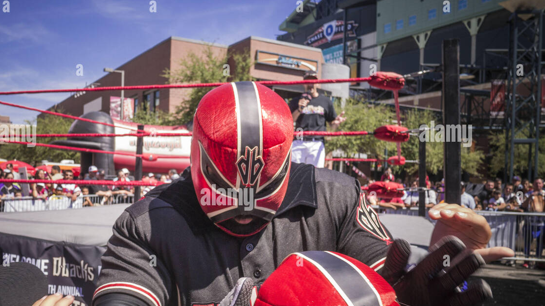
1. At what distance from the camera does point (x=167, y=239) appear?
roughly 1019 mm
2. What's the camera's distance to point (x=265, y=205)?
roughly 985 mm
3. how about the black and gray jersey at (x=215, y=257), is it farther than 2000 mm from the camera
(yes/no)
no
